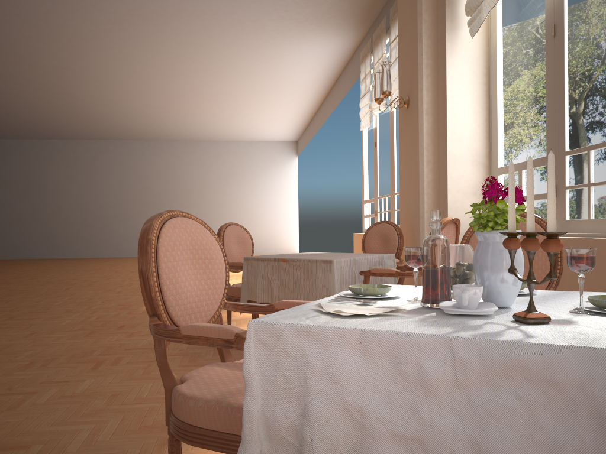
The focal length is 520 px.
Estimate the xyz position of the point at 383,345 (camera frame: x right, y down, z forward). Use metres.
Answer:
(0.14, 0.20, 0.95)

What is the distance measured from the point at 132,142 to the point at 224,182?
11.1 ft

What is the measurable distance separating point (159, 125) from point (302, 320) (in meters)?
15.3

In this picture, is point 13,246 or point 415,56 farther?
point 13,246

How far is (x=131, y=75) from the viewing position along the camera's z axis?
34.6 feet

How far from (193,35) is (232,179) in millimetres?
10049

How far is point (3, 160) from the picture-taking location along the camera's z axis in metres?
17.4

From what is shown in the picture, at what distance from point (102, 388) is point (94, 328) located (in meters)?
1.97

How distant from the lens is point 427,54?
4.23 m

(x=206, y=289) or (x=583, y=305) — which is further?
(x=206, y=289)

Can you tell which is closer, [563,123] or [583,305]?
[583,305]

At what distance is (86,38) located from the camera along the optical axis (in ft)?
27.9

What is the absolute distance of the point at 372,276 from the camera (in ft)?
11.7

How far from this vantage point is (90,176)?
1777 cm

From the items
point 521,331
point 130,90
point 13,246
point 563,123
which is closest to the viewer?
point 521,331

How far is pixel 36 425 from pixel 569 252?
90.7 inches

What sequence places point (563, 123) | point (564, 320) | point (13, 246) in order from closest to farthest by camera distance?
point (564, 320) < point (563, 123) < point (13, 246)

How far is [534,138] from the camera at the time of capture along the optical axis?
3510 mm

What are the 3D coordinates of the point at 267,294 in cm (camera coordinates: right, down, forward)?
(-24, 41, 356)

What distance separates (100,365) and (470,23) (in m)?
3.58

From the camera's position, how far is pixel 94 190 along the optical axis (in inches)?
700

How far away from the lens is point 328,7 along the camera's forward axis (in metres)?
7.43

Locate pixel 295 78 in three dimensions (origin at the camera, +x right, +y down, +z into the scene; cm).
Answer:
(-17, -321, 1085)
